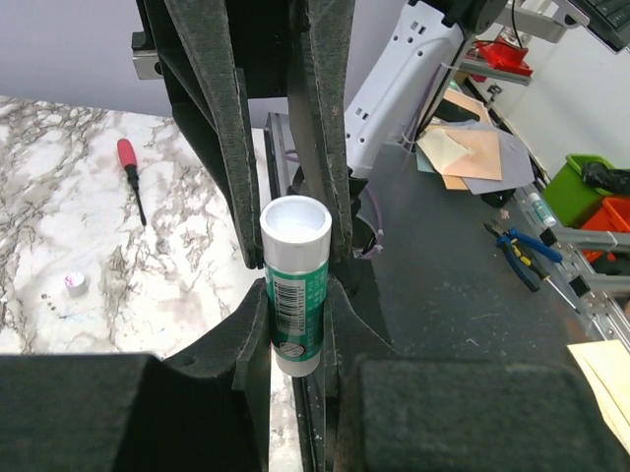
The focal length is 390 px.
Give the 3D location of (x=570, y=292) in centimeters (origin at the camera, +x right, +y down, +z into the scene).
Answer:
(44.4, 9.1, 67.2)

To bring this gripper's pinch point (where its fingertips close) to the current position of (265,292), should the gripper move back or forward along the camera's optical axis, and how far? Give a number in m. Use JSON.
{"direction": "back", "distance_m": 0.024}

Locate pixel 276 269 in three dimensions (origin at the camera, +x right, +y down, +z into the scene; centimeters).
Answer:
(-1.2, 0.8, 10.6)

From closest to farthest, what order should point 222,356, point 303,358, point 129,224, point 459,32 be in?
point 222,356, point 303,358, point 459,32, point 129,224

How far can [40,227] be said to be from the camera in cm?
48.1

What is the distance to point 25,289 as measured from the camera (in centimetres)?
42.8

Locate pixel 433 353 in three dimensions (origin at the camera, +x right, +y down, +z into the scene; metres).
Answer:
(0.155, 0.151, 0.517)

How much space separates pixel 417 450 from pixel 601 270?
35.73 inches

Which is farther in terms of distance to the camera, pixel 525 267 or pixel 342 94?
pixel 525 267

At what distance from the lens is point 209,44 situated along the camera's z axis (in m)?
0.098

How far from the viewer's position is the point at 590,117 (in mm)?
2270

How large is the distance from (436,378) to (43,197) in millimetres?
614

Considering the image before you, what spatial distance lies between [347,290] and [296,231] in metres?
0.446

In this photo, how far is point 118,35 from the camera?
59.7 centimetres

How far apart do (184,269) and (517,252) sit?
0.559 meters

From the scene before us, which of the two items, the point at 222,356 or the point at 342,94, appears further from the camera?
the point at 342,94

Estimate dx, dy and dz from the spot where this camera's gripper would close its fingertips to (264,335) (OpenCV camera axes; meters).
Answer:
(-0.006, 0.003, -0.059)

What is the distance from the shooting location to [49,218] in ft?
1.617

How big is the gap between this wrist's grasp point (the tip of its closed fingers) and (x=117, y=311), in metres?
0.373

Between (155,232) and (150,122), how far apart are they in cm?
25.0

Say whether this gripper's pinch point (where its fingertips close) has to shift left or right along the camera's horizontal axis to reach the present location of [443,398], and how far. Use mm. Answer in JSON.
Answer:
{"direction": "right", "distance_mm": 17}

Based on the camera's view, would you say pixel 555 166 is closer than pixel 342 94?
No

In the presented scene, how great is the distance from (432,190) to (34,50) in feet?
2.333

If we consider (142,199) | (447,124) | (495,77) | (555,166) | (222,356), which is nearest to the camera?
(222,356)

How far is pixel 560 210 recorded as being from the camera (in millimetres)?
2099

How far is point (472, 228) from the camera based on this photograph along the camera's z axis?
2.333 feet

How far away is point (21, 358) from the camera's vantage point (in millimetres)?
33
